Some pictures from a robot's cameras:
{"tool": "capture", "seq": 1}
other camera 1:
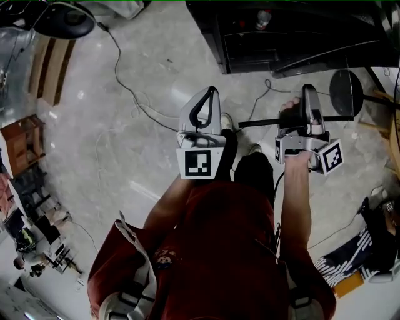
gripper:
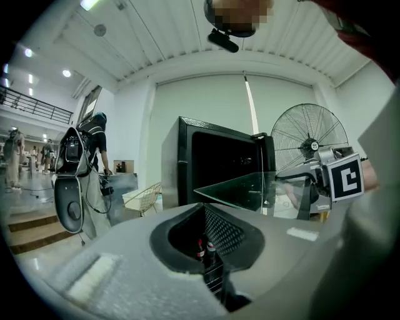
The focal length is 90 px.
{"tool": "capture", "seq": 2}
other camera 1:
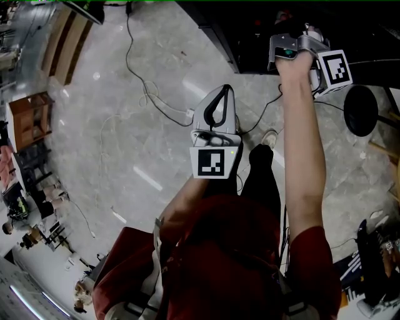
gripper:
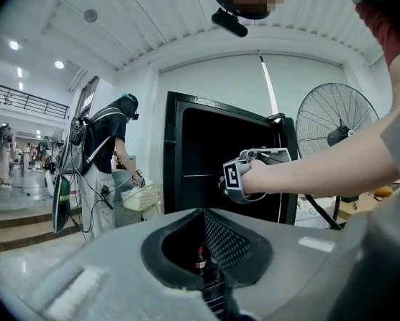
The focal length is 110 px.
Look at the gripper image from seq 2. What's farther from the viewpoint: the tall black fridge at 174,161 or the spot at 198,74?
spot at 198,74
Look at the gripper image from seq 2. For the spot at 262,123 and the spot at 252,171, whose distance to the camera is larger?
spot at 262,123
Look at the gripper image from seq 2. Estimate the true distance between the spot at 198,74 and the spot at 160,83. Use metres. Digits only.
0.68
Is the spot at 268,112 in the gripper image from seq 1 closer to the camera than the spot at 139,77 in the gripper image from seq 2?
yep
